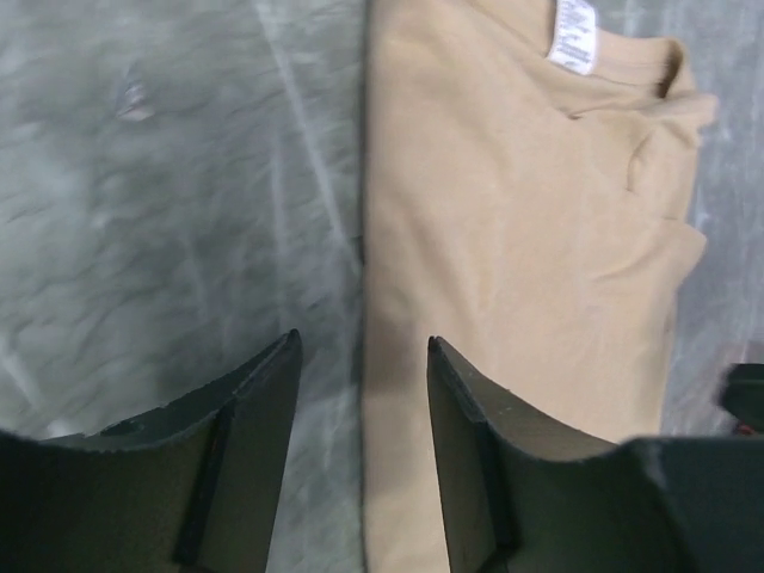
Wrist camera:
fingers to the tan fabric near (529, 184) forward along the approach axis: 0.080 metres.
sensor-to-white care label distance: 0.214 metres.
